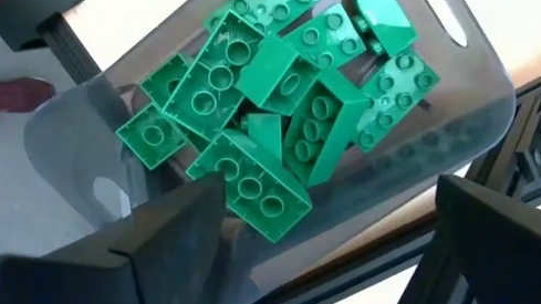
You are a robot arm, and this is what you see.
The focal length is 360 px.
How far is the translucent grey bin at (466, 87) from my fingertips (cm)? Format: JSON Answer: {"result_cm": 16.1}
